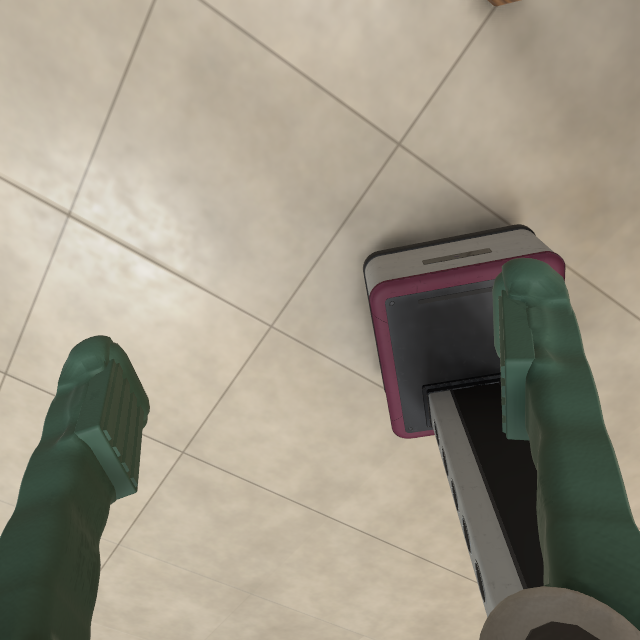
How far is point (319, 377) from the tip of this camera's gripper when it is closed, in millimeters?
1217

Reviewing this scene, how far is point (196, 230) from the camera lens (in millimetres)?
1131

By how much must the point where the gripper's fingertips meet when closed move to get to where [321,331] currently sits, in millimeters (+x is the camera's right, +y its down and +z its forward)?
(7, 25, 1132)

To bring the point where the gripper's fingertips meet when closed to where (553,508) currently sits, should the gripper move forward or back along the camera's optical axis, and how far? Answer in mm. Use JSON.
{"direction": "back", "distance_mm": 69}

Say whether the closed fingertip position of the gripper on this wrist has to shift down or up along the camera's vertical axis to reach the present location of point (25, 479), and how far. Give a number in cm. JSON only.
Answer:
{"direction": "down", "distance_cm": 2.6}

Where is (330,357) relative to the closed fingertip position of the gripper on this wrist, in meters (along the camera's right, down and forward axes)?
(0.032, 0.097, 1.173)

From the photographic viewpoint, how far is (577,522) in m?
0.06

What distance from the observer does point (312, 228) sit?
1126 mm

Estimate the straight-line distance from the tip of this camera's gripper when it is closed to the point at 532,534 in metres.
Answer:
0.74

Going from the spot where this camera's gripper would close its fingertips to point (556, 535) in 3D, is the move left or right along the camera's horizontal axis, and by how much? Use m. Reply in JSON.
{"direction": "right", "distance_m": 0.035}

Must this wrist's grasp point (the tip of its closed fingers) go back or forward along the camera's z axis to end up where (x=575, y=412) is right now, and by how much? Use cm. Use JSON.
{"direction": "back", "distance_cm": 5.5}

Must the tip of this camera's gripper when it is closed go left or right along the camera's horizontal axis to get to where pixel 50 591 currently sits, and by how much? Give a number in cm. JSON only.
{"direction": "left", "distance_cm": 3.9}

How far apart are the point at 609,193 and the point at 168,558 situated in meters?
1.82

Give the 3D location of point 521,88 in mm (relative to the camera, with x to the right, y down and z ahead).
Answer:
(414, -476, 975)

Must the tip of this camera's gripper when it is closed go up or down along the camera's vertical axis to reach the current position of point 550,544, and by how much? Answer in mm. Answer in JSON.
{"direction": "down", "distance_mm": 24}

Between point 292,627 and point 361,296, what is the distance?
5.138ft

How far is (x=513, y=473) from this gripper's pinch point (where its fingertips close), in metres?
0.80

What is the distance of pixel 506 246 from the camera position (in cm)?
97.3

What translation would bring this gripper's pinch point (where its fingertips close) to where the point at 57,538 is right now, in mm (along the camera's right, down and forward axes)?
(-42, 31, -54)

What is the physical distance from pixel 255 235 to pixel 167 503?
1018mm
